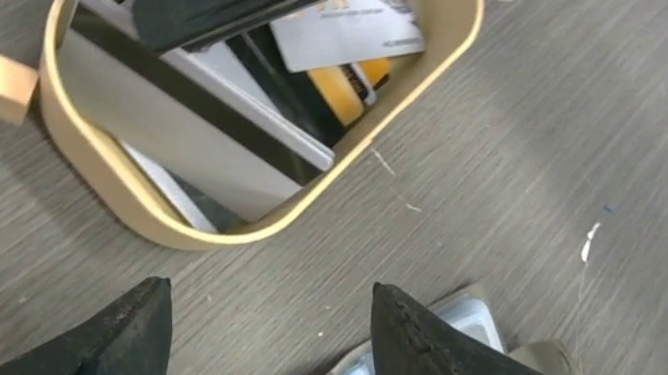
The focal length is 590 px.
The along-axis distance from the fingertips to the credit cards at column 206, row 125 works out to 6.5cm.
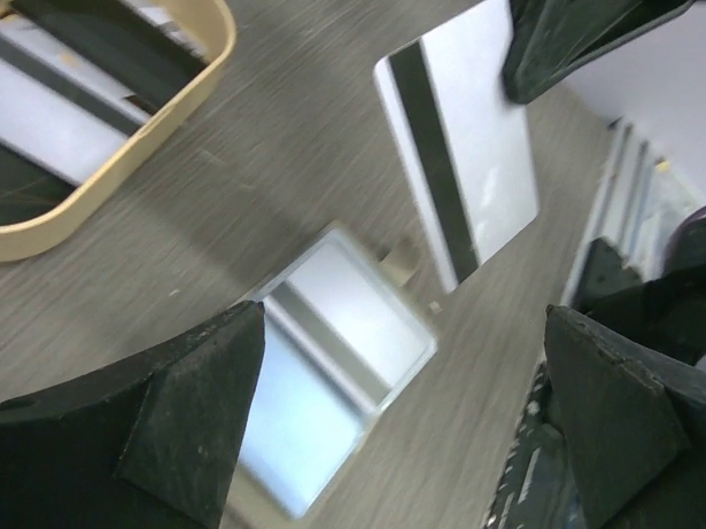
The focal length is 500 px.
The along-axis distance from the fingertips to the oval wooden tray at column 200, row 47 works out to 20.9cm.
